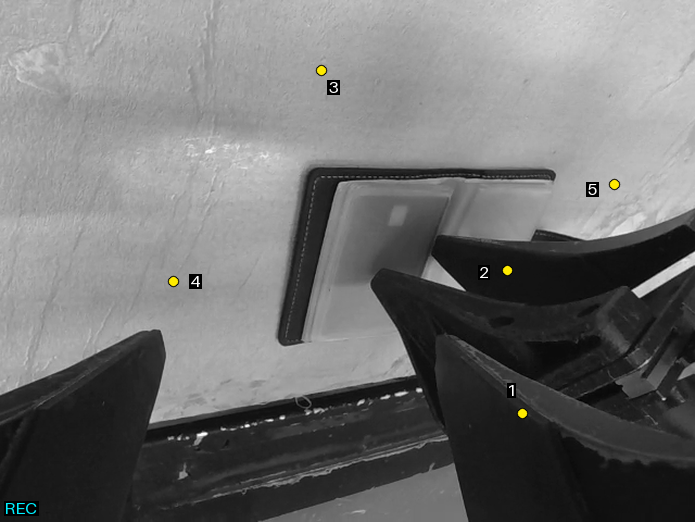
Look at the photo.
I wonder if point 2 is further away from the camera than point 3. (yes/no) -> Yes.
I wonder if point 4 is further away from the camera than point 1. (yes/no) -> Yes.
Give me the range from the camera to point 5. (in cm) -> 32.0
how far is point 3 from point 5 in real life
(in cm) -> 23.2
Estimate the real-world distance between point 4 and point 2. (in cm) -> 15.9
